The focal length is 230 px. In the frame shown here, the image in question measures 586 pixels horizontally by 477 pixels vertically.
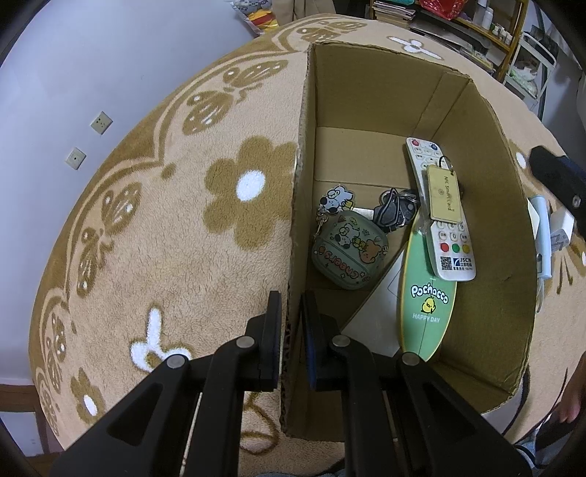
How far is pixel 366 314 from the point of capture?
15.9 cm

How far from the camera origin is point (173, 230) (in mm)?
215

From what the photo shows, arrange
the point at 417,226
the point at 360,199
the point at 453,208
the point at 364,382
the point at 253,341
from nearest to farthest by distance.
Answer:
the point at 364,382, the point at 253,341, the point at 453,208, the point at 417,226, the point at 360,199

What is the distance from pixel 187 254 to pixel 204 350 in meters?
0.093

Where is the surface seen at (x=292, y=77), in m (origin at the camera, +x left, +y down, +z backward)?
(-0.003, -0.231, -0.262)

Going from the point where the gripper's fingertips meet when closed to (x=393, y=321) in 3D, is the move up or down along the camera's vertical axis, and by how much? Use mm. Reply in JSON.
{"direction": "down", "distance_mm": 28}

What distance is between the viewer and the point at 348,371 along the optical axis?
0.206 ft

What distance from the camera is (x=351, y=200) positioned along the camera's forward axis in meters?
0.191

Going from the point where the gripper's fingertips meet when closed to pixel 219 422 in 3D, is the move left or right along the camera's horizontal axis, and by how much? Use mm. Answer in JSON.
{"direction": "left", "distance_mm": 18}

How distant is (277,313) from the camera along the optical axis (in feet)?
0.311

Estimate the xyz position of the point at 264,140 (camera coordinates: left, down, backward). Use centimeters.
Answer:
(2.8, -10.9, -23.2)

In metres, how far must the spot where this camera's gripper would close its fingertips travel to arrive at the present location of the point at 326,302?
0.055

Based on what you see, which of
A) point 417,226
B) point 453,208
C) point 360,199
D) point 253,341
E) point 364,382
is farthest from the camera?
point 360,199

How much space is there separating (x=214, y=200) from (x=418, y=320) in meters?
0.213

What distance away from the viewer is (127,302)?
201mm

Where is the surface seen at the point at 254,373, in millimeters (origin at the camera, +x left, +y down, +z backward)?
(12, 45, -67)

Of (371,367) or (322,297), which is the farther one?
(322,297)

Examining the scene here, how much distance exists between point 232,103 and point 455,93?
10.65 inches

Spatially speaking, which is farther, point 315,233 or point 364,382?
point 315,233

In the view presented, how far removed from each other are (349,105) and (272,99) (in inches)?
4.72

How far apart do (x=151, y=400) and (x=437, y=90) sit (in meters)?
0.262

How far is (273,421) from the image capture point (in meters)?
0.157

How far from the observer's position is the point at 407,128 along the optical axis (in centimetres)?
19.2

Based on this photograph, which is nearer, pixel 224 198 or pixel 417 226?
pixel 417 226

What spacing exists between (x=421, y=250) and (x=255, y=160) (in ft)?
0.589

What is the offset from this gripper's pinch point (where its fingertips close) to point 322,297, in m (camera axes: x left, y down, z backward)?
(-0.026, 0.011, -0.046)

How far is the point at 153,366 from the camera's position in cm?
17.8
